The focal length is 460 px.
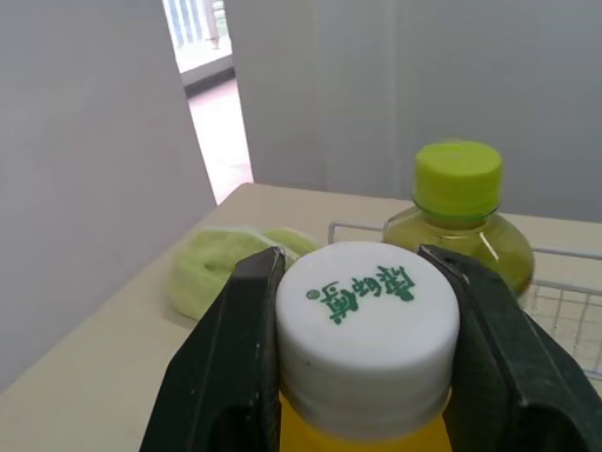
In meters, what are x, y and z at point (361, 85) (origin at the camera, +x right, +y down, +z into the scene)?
(0.115, -0.267, 0.872)

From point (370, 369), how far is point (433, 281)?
0.80 inches

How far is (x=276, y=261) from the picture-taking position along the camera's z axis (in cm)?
8.8

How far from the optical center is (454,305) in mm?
76

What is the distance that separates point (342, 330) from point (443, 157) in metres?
0.10

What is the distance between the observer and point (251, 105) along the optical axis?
1004mm

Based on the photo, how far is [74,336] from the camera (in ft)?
1.85

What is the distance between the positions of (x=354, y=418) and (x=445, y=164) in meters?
0.10

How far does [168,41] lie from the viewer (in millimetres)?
833

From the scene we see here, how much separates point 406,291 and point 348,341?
14 mm

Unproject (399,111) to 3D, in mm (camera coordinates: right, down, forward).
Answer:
(186, -217, 869)

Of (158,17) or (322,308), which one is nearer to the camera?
(322,308)

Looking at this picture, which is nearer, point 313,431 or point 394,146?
point 313,431

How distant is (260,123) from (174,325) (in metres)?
0.58

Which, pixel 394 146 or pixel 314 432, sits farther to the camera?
pixel 394 146

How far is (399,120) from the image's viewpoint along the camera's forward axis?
876mm

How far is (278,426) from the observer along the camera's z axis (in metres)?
0.07

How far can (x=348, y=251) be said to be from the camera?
0.09 meters

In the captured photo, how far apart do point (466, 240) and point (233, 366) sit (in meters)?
0.11

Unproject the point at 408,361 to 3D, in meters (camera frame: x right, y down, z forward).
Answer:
(0.016, 0.020, 0.068)

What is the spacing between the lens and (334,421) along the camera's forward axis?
2.92 inches
